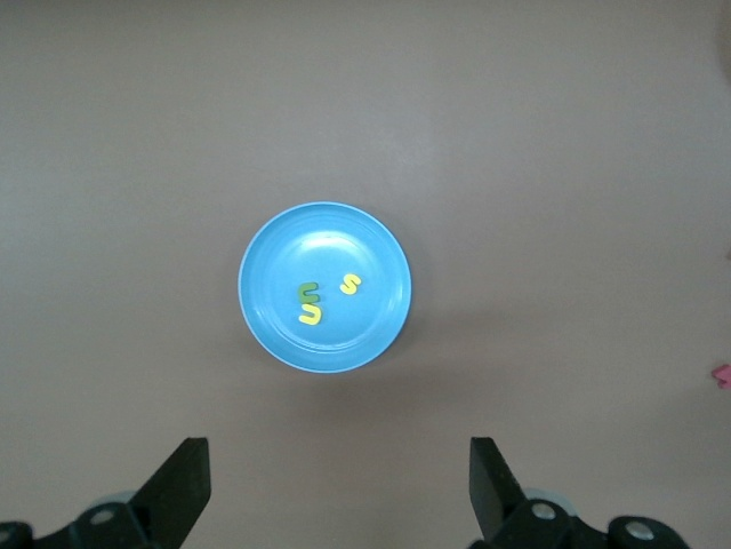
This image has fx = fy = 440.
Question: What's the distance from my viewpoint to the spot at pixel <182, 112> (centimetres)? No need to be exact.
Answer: 51

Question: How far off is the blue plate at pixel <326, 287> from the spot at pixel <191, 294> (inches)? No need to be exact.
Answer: 7

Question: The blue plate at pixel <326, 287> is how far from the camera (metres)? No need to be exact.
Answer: 0.53

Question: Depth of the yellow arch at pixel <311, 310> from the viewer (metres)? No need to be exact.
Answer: 0.53

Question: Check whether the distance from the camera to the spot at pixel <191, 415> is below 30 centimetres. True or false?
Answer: false

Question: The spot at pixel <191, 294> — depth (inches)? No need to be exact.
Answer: 21

